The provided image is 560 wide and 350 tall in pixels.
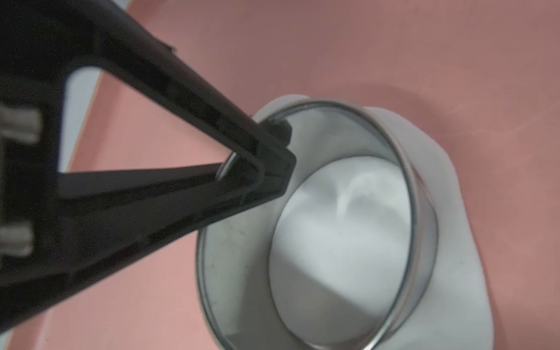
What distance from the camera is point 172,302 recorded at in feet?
0.481

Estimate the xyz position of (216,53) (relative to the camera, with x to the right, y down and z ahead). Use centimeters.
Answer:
(-3.0, -5.8, 17.8)

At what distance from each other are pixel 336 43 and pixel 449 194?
3.07 inches

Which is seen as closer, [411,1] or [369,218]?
[369,218]

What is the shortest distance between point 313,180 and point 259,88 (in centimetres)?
5.9

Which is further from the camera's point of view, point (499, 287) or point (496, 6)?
point (496, 6)

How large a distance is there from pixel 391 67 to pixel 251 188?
0.069 metres

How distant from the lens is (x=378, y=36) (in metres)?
0.127

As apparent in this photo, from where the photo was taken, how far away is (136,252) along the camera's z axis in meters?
0.084

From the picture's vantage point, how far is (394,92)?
0.382 ft

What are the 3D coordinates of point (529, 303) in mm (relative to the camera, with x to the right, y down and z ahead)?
(69, 33, 75)

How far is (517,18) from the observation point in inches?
3.93

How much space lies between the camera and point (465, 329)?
0.263 ft

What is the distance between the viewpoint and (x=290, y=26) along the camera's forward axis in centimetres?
15.5

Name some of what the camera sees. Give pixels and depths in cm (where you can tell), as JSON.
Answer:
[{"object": "dough", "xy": [463, 311], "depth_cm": 8.2}, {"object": "metal ring cutter", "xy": [235, 301]}]

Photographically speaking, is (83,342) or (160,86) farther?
(83,342)

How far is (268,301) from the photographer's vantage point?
111mm

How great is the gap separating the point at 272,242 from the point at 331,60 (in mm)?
75
